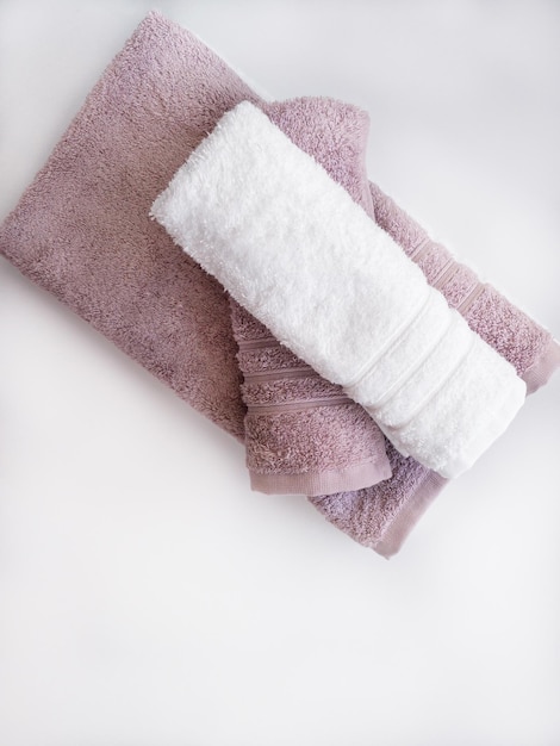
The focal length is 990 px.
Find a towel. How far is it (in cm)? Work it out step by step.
Location: (281, 380)
Endpoints: (299, 491), (321, 98)
Apparent span = √((321 - 299)² + (491 - 98)²) = 394 px
Real span ≈ 36.8 cm
Distance from the camera = focal length · real span / apparent span = 990 · 36.8 / 394 = 92.5 cm
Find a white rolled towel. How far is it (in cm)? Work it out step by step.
Location: (337, 292)
Endpoints: (194, 153), (491, 442)
Apparent span = √((491 - 194)² + (442 - 153)²) = 414 px
Real span ≈ 37.2 cm
Distance from the camera = focal length · real span / apparent span = 990 · 37.2 / 414 = 89.0 cm
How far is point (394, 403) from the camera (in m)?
0.887
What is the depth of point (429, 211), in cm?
103.4
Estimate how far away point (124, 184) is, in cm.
96.1
